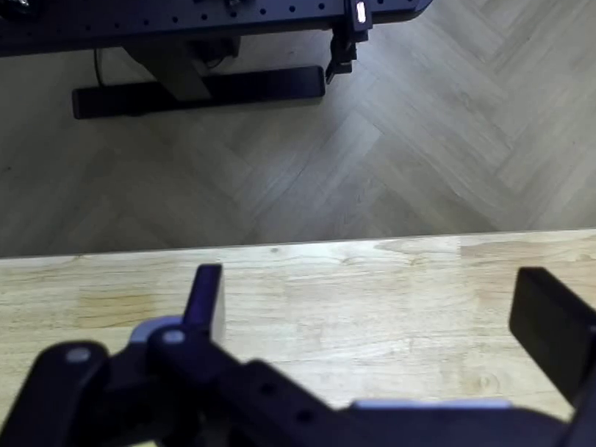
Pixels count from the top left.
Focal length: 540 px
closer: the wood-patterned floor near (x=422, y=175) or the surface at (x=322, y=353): the surface at (x=322, y=353)
